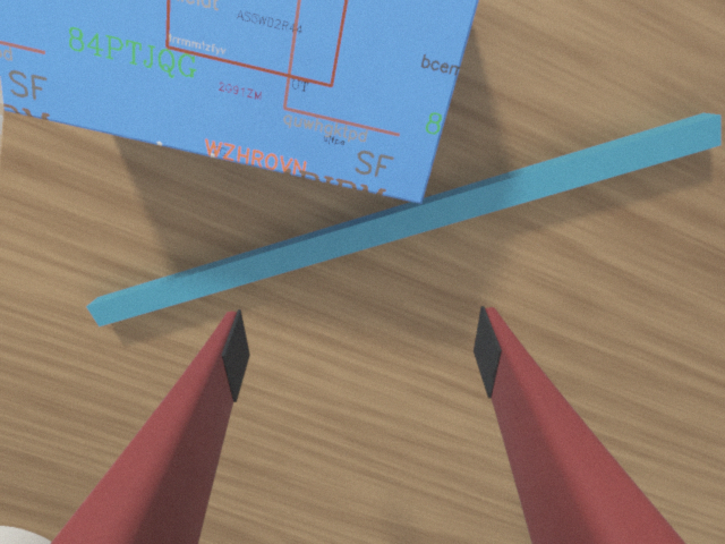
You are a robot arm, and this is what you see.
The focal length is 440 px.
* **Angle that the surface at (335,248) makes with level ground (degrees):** 0
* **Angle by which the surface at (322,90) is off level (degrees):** 0
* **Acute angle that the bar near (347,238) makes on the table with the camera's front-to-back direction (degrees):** 68
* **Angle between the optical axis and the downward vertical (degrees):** 24
